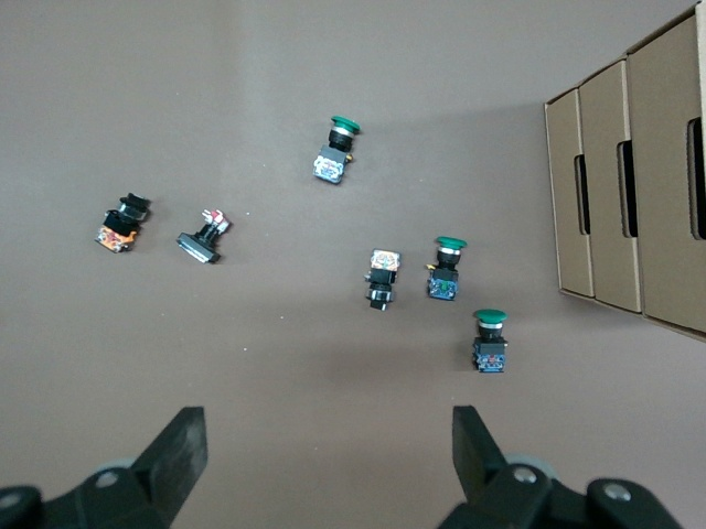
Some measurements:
how far apart the green-capped push buttons near (446, 267) and the surface at (424, 385)
1. 28.0 centimeters
2. 47.5 centimeters
3. 16.5 centimeters
4. 80.6 centimeters
3

Depth estimate for the surface at (72, 169), please.
1. 31.2 centimeters
2. 56.0 centimeters
2

Could you check which is nearer to the camera, the green-capped push buttons near (446, 267) or the surface at (520, 497)?
1. the surface at (520, 497)
2. the green-capped push buttons near (446, 267)
1

Find the distance between the surface at (289, 387) and the camera.
1. 58.3 centimeters
2. 261.5 centimeters
3. 553.9 centimeters
4. 123.4 centimeters
1

Need depth of the surface at (424, 385) from the camera.
1. 15.4 centimeters
2. 57.9 centimeters
3. 29.8 centimeters
2

